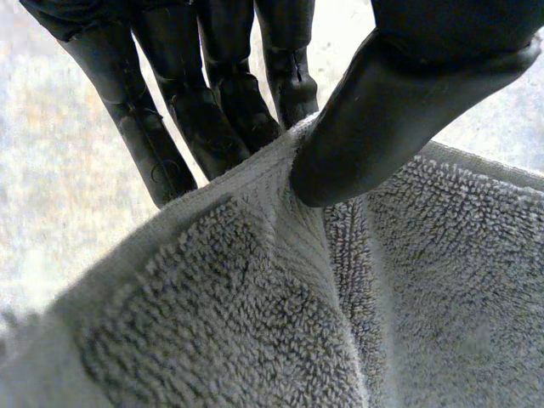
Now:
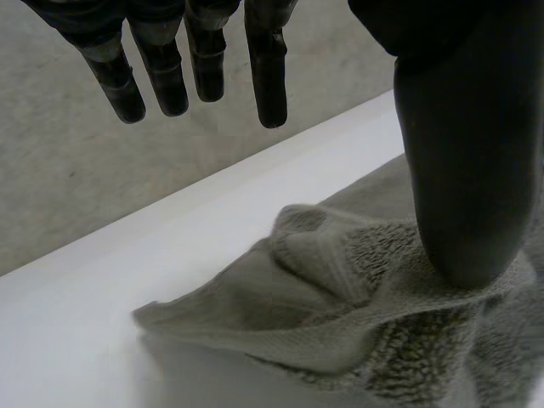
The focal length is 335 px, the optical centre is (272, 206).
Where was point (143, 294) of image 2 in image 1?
out of view
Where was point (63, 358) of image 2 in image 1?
out of view
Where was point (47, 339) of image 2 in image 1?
out of view
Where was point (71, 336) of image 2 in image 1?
out of view
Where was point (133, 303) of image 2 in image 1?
out of view
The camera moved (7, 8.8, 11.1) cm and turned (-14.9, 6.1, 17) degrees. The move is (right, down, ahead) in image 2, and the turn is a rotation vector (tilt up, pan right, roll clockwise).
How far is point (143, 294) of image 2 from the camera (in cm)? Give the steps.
Same point in image 1: out of view, so can't triangulate
Depth by eye ≈ 35.7 cm
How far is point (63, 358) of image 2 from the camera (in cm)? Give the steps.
Same point in image 1: out of view, so can't triangulate
Depth by eye ≈ 30.5 cm
